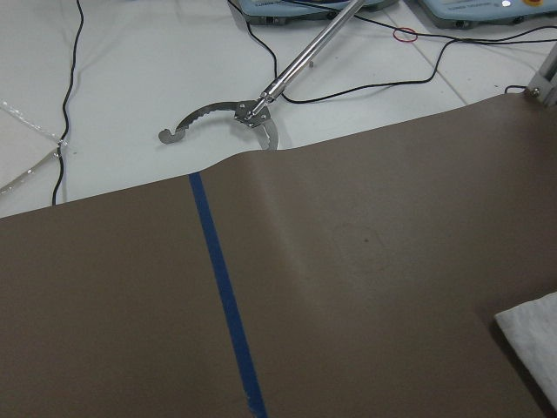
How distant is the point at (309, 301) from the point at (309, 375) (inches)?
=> I get 2.1 in.
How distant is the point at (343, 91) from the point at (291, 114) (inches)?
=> I get 4.0 in.
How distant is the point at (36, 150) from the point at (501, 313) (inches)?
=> I get 20.5 in.
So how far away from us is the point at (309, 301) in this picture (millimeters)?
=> 307 mm from the camera.
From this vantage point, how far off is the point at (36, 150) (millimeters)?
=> The camera is 489 mm from the point at (36, 150).
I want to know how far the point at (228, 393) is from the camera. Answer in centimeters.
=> It's 26.5 cm away.
